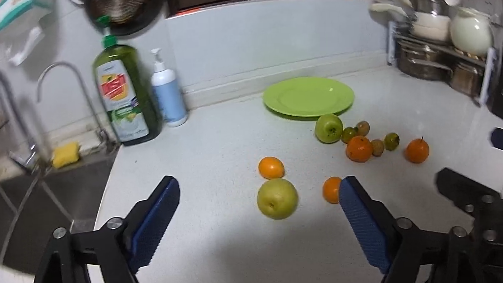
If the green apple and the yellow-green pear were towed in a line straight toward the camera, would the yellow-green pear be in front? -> yes
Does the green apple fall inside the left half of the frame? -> no
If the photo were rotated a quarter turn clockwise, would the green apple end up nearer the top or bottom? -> bottom
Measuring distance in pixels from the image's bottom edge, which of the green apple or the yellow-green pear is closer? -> the yellow-green pear
